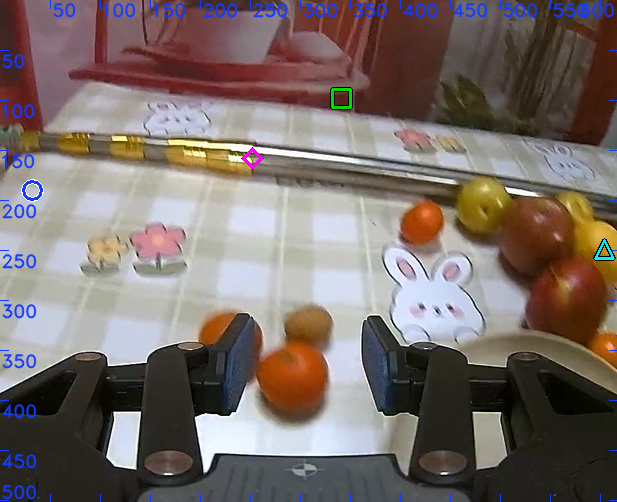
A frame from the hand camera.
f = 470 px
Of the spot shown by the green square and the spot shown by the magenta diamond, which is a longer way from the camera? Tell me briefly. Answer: The more distant is the spot shown by the green square.
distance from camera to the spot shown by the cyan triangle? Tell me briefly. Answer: It's roughly 32.4 centimeters from the lens.
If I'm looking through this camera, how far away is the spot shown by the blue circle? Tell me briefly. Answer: Close to 36.4 centimeters.
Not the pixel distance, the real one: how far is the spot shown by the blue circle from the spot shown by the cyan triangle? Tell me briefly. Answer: Around 49.2 centimeters.
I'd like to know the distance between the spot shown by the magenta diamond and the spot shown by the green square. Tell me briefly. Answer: About 36.6 centimeters apart.
